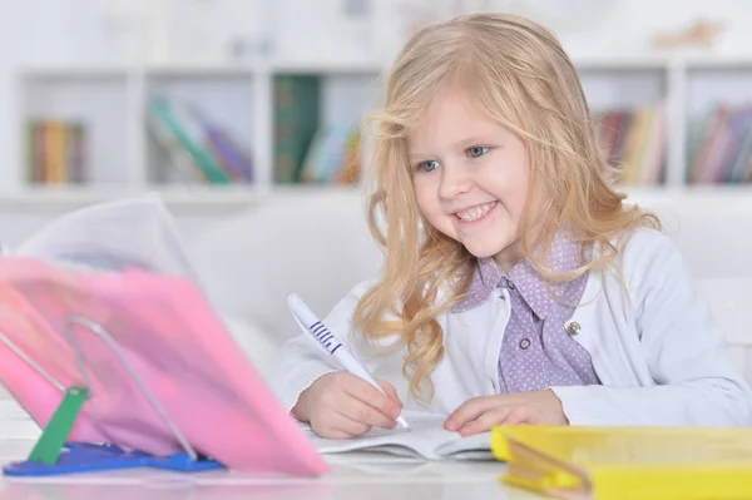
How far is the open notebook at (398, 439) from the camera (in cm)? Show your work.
Edges: (301, 428), (489, 439)
Physical size ~ 13.9 cm
Size in the image = sqrt((489 - 301)**2 + (439 - 428)**2) = 188 px
Focal length ~ 1890 px
Distance from the camera = focal length * physical size / size in the image = 1890 * 13.9 / 188 = 139.7 cm
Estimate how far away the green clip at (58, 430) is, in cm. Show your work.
Edges: (83, 387), (40, 462)
Physical size ~ 6.1 cm
Size in the image = sqrt((83 - 40)**2 + (462 - 387)**2) = 86 px
Distance from the camera = focal length * physical size / size in the image = 1890 * 6.1 / 86 = 134.1 cm
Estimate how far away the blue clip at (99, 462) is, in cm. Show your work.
Edges: (2, 469), (218, 462)
Physical size ~ 15.3 cm
Size in the image = sqrt((218 - 2)**2 + (469 - 462)**2) = 216 px
Distance from the camera = focal length * physical size / size in the image = 1890 * 15.3 / 216 = 133.9 cm
